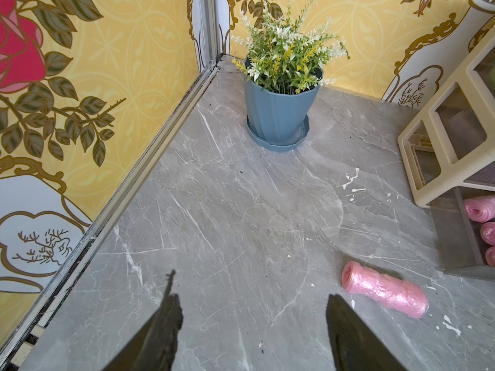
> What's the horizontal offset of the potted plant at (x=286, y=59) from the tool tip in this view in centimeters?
5.0 right
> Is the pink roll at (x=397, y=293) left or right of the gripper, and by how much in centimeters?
19.4 right
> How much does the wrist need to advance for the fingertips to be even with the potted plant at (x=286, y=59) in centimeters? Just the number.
28.4
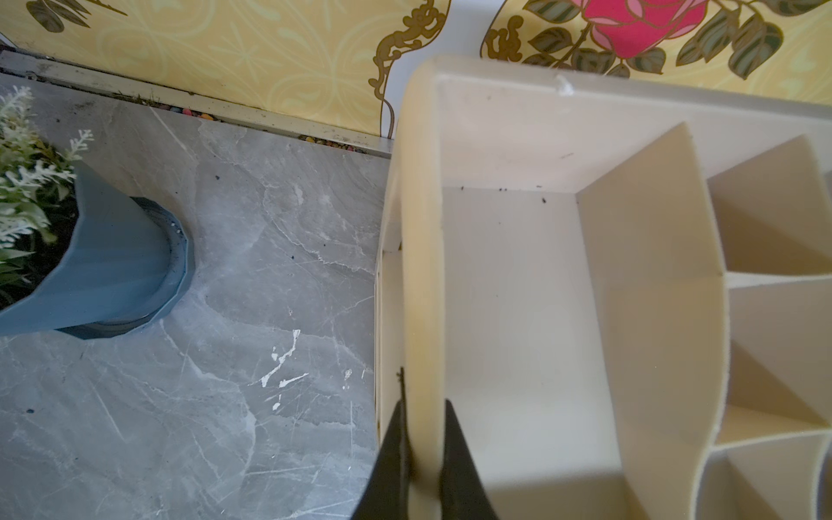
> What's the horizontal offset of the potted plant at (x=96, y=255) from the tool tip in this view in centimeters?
22.7 left
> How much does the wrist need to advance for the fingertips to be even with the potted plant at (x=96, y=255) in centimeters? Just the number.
12.0
